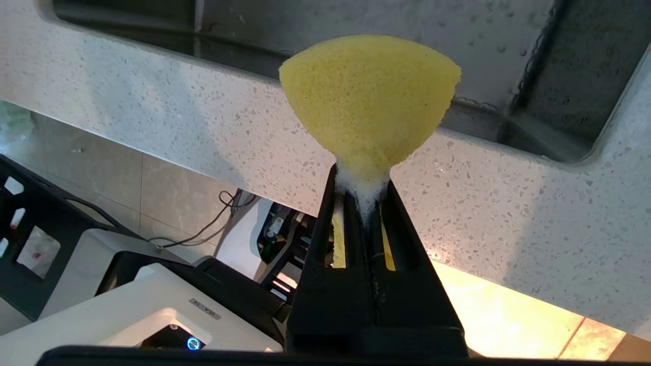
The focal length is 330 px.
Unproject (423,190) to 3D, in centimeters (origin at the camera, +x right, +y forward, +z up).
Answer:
(7.7, 25.8, -0.5)

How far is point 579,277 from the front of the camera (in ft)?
0.79

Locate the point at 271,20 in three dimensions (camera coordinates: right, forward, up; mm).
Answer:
(-81, 484, 243)

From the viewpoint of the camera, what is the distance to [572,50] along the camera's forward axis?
30.6cm

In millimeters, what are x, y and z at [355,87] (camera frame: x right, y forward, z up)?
(8, 95, 28)

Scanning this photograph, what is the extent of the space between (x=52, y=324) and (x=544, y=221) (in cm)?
39.2

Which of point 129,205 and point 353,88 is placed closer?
point 353,88

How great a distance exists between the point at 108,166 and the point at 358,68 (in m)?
1.86

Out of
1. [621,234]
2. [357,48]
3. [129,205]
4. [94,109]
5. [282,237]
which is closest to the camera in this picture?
[357,48]

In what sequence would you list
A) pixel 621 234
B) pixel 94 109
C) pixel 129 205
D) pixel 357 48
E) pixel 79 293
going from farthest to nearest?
pixel 129 205 > pixel 79 293 > pixel 94 109 > pixel 621 234 > pixel 357 48

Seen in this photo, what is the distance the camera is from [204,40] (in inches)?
20.10

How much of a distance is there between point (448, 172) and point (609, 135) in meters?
0.10

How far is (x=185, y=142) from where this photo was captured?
0.31 metres

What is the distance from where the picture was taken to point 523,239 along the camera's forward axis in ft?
0.80

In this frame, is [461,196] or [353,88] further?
[461,196]

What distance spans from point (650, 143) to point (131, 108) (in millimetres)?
415

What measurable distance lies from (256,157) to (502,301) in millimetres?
1182

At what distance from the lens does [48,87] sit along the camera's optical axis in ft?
1.13

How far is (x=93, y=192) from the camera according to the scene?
1.67 metres

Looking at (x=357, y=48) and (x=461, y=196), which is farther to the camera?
(x=461, y=196)

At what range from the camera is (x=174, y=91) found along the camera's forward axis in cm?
29.8

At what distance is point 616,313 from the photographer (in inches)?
9.40

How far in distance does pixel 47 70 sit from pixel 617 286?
21.68 inches
